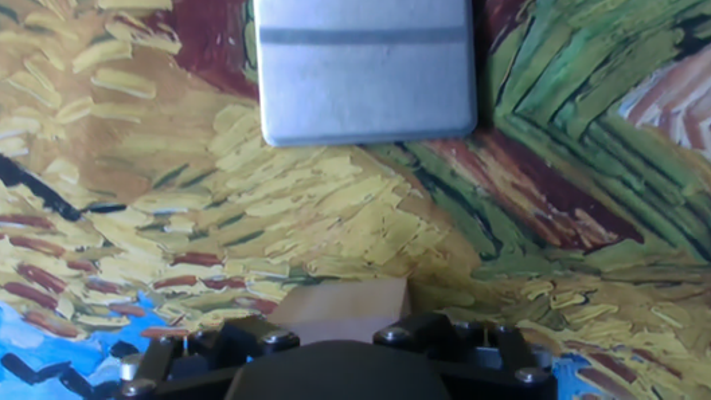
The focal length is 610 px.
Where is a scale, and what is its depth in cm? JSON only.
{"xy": [364, 28], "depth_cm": 27.9}
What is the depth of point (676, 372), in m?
0.278
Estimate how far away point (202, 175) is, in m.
0.304
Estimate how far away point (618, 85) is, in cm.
27.6
